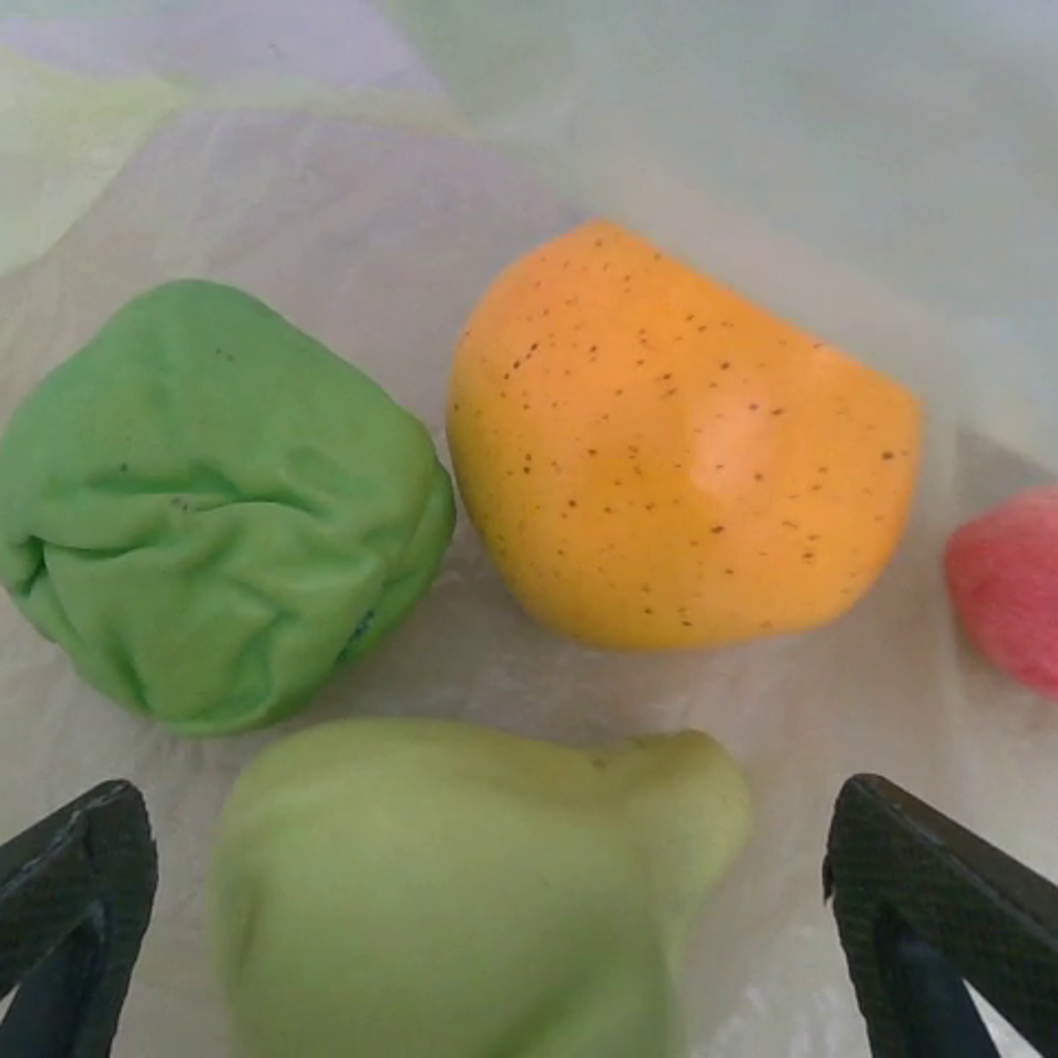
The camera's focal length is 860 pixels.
The orange fruit at pixel (673, 441) doesn't move. Which way, right or left, does the darker green fruit at pixel (214, 530) need to travel in the image to reach it? Right.
In camera-relative terms, what left/right, up/down and forward/back movement carries the darker green fruit at pixel (214, 530) to the position of the plastic bag at pixel (843, 133)? Right 139mm, up 109mm and forward 116mm.
Estimate the width of the darker green fruit at pixel (214, 530): is it below 100mm? Answer yes or no. Yes.
On the screen, which way vertically is the orange fruit at pixel (673, 441) from the plastic bag at pixel (843, 133)? Up or down? Down.
Would you say the orange fruit at pixel (673, 441) is closer to the viewer than the plastic bag at pixel (843, 133), or farther from the viewer? Closer.
